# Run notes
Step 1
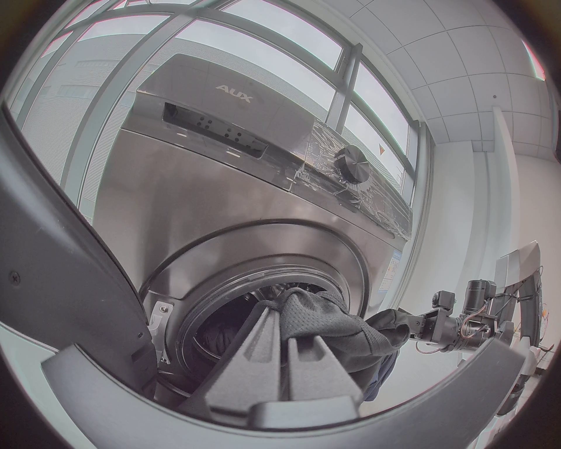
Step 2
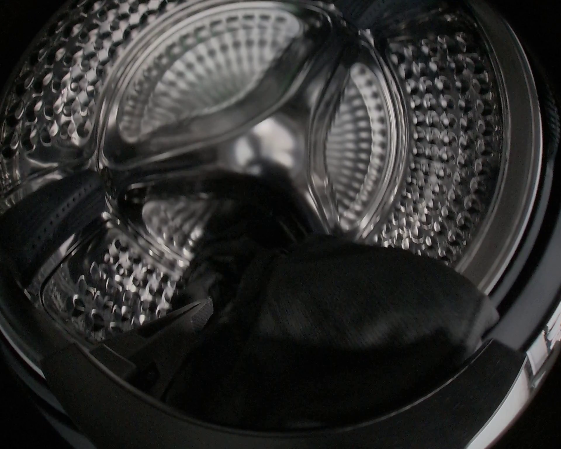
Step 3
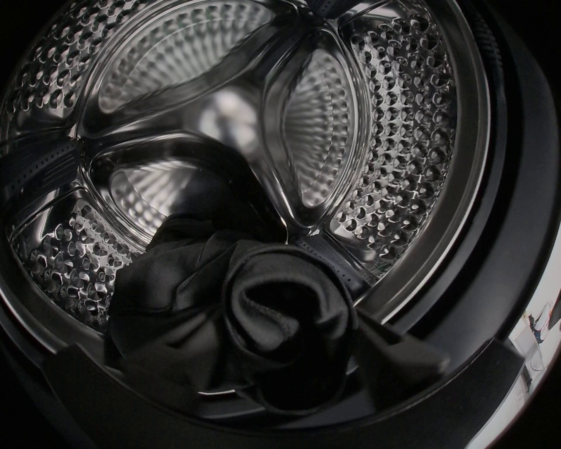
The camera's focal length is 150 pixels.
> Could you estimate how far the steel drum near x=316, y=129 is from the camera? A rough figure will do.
238mm.
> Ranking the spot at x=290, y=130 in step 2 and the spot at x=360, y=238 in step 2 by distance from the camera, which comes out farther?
The spot at x=360, y=238 in step 2.
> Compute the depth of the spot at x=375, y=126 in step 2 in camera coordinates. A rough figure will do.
217mm.
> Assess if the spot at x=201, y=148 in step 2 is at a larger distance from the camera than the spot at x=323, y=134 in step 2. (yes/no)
No.
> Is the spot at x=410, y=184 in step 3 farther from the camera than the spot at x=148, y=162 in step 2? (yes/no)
Yes.
